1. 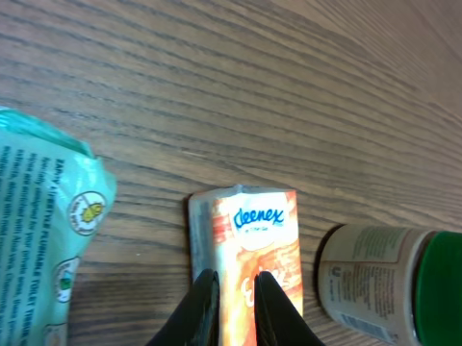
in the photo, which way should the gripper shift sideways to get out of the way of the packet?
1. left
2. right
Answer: 2.
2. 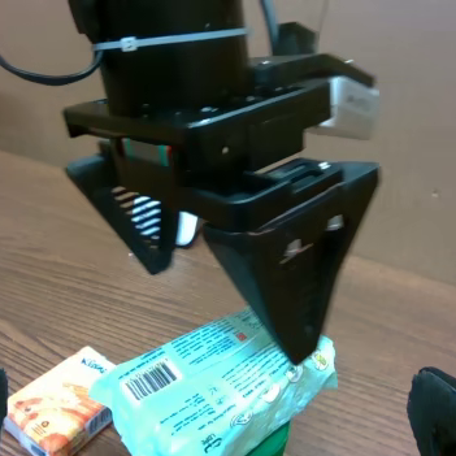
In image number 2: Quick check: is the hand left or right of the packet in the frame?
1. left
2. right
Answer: 2.
